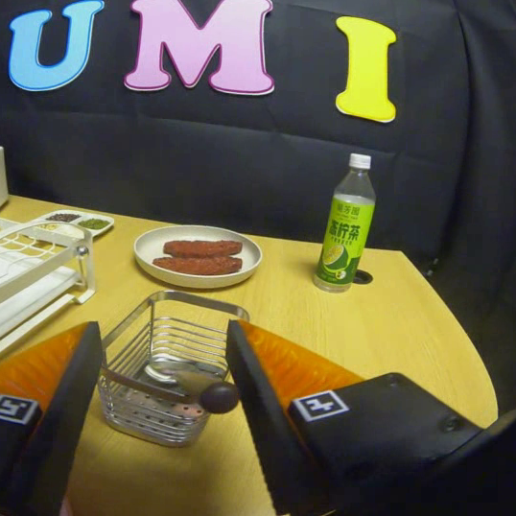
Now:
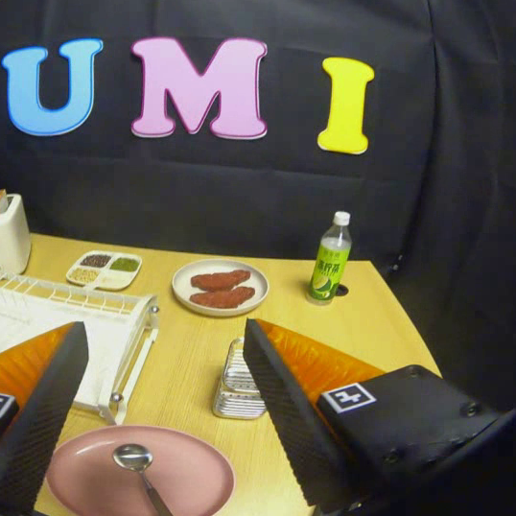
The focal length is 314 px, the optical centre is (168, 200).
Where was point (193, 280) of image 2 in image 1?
[166, 245]
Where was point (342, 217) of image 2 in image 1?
[361, 159]
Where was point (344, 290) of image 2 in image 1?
[366, 277]
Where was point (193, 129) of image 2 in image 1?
[190, 82]
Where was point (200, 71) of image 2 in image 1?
[200, 25]
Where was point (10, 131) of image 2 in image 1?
[8, 90]
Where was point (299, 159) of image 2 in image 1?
[314, 125]
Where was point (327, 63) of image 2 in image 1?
[341, 22]
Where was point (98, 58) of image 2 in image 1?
[98, 16]
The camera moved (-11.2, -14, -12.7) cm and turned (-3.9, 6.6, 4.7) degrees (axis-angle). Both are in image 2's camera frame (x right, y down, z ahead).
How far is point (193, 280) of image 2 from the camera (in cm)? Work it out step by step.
Match in image 1: (166, 245)
Lens distortion: too large to triangulate
Depth ≈ 64.0 cm
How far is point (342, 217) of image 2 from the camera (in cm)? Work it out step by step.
Match in image 1: (361, 159)
Lens distortion: too large to triangulate
Depth ≈ 50.6 cm
